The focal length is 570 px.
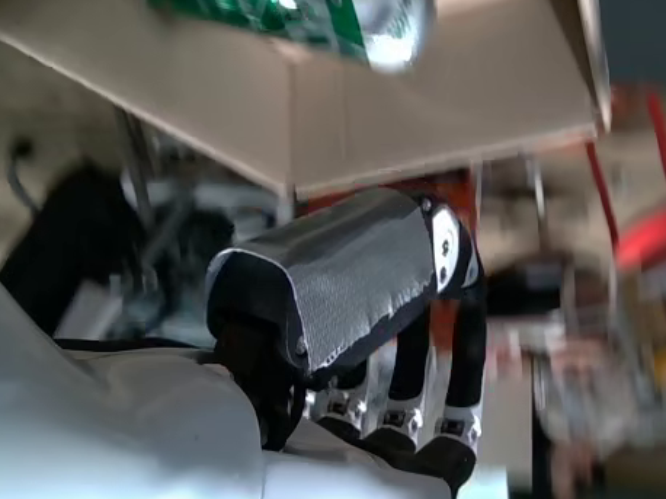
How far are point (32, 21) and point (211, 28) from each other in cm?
10.9

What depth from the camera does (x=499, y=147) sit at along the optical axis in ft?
0.92

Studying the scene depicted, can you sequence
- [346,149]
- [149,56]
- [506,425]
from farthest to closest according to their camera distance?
1. [506,425]
2. [346,149]
3. [149,56]

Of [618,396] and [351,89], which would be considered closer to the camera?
[351,89]

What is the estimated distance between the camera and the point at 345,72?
13.67 inches

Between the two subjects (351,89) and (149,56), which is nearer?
(149,56)

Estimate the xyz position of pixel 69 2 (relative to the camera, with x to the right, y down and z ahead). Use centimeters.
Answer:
(-10.0, -9.4, 23.1)

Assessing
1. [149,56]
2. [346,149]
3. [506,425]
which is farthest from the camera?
[506,425]

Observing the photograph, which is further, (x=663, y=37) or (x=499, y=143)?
(x=663, y=37)

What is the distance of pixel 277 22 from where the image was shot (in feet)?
0.88

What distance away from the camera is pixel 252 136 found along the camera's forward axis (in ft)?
1.09

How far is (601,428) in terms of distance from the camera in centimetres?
184.6

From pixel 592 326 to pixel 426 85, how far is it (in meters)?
1.90

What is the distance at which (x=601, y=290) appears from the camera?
2.14m

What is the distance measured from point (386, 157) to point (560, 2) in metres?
0.12

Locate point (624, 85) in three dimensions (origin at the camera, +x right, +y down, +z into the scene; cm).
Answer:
(20.8, -11.8, 39.6)

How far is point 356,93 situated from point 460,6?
0.241 ft

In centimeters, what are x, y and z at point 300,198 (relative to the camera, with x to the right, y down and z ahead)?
(-1.9, -3.1, 35.3)

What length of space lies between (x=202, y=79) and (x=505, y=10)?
0.524ft

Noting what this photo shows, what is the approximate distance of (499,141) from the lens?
0.28 m

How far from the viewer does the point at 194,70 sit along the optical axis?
0.30 metres

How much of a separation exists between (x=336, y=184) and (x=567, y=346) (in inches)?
71.38

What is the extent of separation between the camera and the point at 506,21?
295mm
